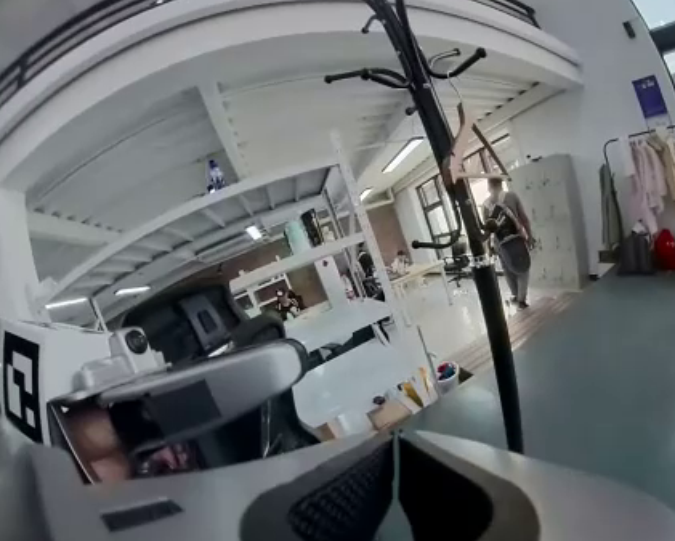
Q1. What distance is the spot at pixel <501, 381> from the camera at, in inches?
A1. The spot at pixel <501, 381> sits about 18.3 in away.

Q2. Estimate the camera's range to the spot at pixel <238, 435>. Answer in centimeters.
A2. The depth is 14.1 cm.

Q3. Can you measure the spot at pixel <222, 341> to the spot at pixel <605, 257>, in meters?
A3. I get 3.934 m.

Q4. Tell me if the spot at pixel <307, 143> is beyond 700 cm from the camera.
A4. Nope

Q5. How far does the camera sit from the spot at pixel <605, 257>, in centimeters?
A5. Estimated at 197.4 cm.

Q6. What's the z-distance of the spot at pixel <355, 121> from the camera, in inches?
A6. It's roughly 117.4 in from the lens.

